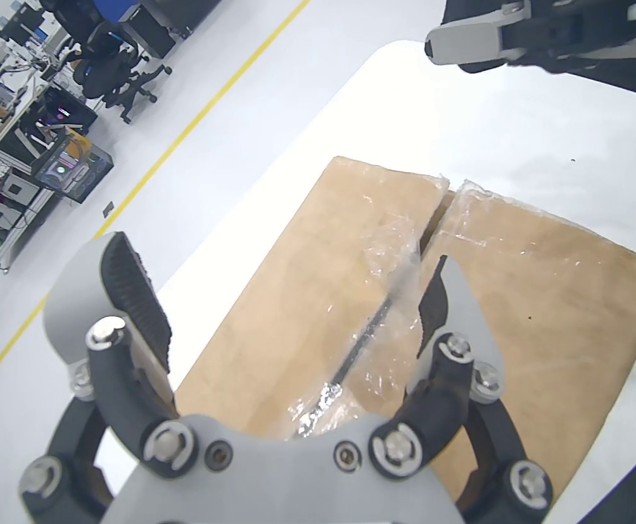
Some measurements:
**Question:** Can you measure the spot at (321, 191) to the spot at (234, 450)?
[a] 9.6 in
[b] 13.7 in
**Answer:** a

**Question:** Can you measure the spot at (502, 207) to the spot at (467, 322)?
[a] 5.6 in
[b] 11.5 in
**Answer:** a

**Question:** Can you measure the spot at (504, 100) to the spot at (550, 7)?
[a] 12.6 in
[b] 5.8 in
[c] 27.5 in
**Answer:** a

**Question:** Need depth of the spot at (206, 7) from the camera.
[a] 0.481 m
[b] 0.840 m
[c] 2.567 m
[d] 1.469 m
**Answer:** c

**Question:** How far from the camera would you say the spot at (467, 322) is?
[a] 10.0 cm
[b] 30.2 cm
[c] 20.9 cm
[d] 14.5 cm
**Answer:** a

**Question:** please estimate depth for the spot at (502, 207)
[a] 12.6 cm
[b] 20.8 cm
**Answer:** b

